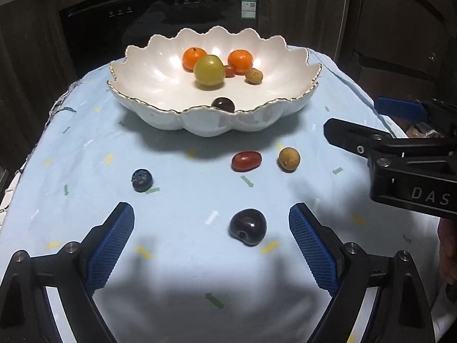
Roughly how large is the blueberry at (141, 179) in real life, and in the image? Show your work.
True span: about 2.3 cm
Opposite edges: (139, 168), (145, 192)
Span in the image = sqrt((145 - 139)^2 + (192 - 168)^2) = 25 px
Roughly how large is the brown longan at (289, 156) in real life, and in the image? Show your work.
True span: about 2.4 cm
Opposite edges: (283, 170), (294, 148)
Span in the image = sqrt((294 - 283)^2 + (170 - 148)^2) = 25 px
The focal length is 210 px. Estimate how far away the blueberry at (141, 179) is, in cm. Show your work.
Depth = focal length * true span / span in the image = 210 * 2.3 / 25 = 19.3 cm
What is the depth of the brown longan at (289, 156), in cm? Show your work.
Depth = focal length * true span / span in the image = 210 * 2.4 / 25 = 20.2 cm
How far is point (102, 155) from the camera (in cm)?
22.1
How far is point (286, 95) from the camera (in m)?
0.27
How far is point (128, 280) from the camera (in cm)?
12.7
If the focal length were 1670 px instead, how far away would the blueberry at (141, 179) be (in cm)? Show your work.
Depth = focal length * true span / span in the image = 1670 * 2.3 / 25 = 153.6 cm
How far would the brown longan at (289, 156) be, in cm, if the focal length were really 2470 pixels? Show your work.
Depth = focal length * true span / span in the image = 2470 * 2.4 / 25 = 237.1 cm
